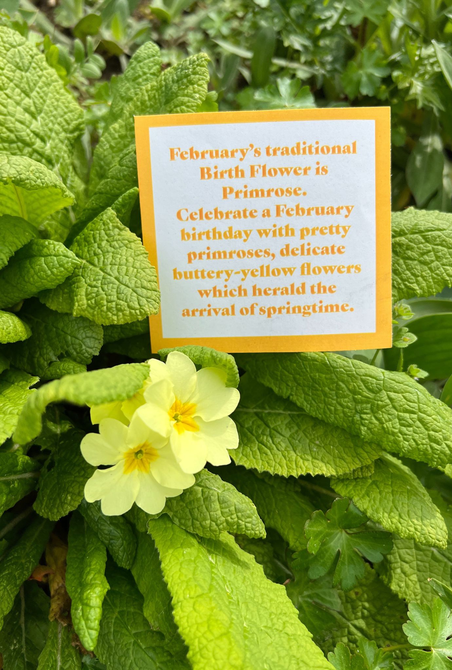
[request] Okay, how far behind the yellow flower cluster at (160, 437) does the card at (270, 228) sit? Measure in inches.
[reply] 1.4 inches behind.
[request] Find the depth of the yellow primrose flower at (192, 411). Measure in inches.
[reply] Roughly 8.4 inches from the viewpoint.
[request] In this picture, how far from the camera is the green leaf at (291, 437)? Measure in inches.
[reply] Close to 9.5 inches.
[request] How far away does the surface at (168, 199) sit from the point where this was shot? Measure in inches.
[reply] Approximately 9.4 inches.
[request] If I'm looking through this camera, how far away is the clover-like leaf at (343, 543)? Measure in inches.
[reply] Looks like 9.2 inches.
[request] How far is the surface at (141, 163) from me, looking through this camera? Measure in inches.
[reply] Approximately 9.3 inches.
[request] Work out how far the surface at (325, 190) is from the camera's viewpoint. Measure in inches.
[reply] That's 9.4 inches.
